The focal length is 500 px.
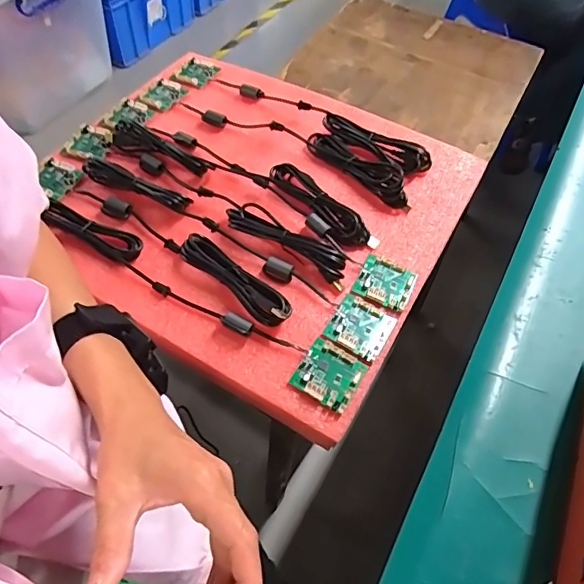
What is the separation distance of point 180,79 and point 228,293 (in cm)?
40.6

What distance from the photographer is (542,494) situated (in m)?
0.235

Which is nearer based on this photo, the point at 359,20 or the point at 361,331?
the point at 361,331

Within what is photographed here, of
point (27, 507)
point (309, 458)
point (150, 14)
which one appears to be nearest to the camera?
point (27, 507)

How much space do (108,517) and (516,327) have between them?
0.238m

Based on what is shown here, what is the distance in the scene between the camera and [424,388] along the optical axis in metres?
1.072

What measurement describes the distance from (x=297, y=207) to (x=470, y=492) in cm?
42.3

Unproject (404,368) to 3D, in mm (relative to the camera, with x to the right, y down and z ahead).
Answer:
(250, 169, 1113)

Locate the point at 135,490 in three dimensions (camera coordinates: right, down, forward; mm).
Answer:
(-78, 98, 248)

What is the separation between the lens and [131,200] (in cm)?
60.6

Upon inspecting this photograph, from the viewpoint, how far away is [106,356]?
1.018ft

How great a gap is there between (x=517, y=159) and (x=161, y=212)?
1112 millimetres

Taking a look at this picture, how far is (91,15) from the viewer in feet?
4.615

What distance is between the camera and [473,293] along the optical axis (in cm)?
121.9

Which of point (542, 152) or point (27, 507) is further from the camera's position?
point (542, 152)

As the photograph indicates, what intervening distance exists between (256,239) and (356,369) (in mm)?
190

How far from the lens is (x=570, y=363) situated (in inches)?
10.89

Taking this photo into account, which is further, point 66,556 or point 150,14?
point 150,14

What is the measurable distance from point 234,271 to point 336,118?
280 mm

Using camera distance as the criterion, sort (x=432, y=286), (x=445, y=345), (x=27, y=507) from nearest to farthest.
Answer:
1. (x=27, y=507)
2. (x=445, y=345)
3. (x=432, y=286)

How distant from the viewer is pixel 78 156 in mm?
647

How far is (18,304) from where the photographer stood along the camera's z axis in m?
0.273

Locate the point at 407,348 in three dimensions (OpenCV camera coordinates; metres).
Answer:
(0.262, 0.127, 1.136)
